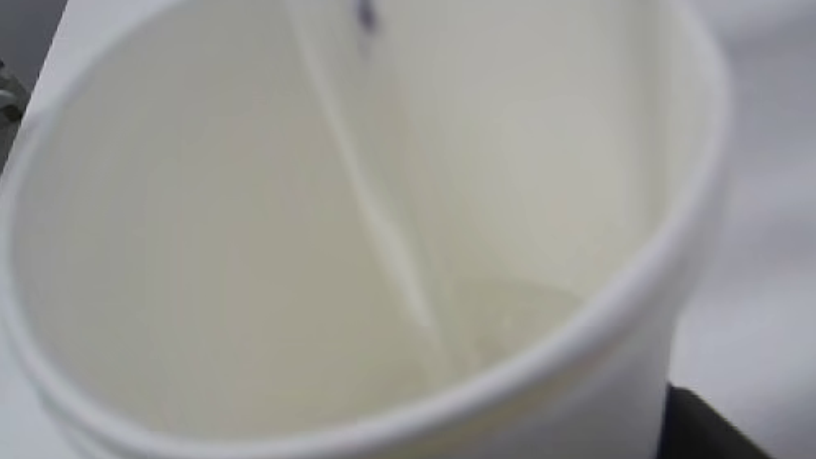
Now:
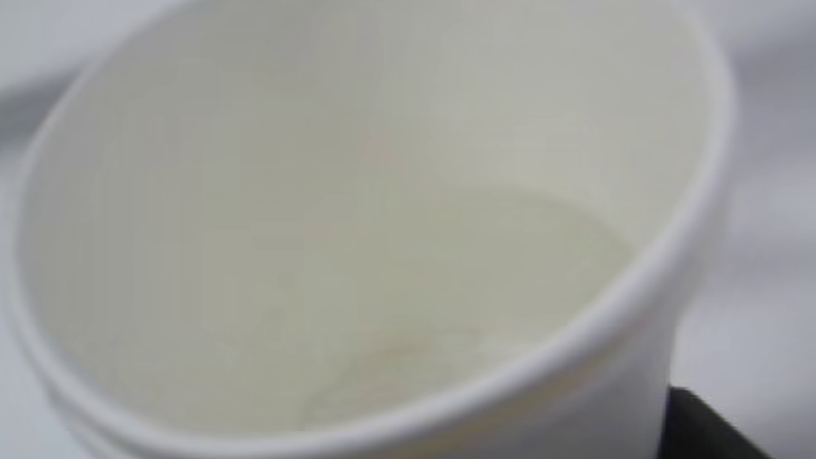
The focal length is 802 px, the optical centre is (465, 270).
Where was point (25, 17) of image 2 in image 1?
[94, 25]
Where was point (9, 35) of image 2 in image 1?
[80, 44]
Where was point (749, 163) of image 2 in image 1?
out of view
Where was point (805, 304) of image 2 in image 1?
out of view
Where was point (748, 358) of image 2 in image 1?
out of view
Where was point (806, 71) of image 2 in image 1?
out of view
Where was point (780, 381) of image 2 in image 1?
out of view
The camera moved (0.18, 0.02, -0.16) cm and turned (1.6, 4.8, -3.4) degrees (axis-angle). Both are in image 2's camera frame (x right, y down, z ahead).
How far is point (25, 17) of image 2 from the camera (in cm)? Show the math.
Match in image 1: (94, 25)
Lens distortion: small
With the camera's turn undone = (94, 25) rotated by (-1.6, -4.8, 3.4) degrees = (28, 15)
Shift in x = 28 − 25 = 3 px, too small to triangulate
Estimated depth ≈ 57.2 cm
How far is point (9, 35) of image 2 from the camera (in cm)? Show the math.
Match in image 1: (80, 44)
Lens distortion: small
With the camera's turn undone = (80, 44) rotated by (-1.6, -4.8, 3.4) degrees = (12, 33)
Shift in x = 12 − 9 = 3 px, too small to triangulate
Estimated depth ≈ 55.3 cm
